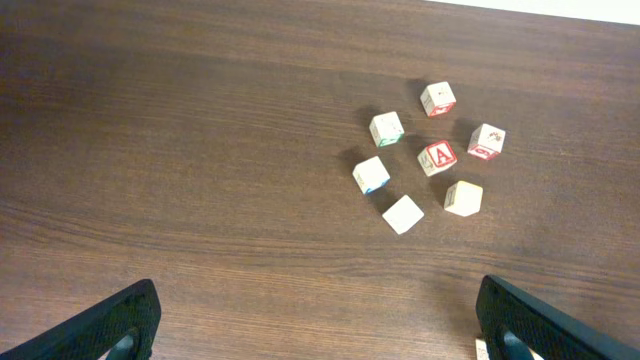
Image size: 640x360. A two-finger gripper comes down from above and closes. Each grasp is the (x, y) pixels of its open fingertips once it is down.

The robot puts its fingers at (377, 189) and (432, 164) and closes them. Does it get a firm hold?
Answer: No

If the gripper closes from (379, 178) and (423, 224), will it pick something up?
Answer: No

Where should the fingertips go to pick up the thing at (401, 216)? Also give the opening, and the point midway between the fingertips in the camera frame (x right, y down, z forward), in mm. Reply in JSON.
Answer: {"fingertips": [[387, 202], [412, 231]], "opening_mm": 45, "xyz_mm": [95, 43, 389]}

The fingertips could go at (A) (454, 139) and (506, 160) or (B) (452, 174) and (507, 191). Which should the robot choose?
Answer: A

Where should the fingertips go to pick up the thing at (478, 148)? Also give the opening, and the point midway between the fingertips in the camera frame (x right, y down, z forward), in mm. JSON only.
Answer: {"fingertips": [[465, 125], [498, 168]], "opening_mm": 70, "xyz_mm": [211, -46, 424]}

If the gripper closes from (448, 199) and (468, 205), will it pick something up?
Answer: No

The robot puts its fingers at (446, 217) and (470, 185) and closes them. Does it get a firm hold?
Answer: Yes

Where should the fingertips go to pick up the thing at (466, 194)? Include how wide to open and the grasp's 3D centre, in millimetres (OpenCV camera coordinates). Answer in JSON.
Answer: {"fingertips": [[431, 194], [485, 208]], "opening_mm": 68, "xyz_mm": [170, 24, 399]}

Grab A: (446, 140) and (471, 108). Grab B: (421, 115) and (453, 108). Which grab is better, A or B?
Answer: B

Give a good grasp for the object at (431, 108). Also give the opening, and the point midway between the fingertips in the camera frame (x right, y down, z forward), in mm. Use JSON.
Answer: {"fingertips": [[412, 112], [460, 107]], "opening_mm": 69, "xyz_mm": [156, -96, 437]}

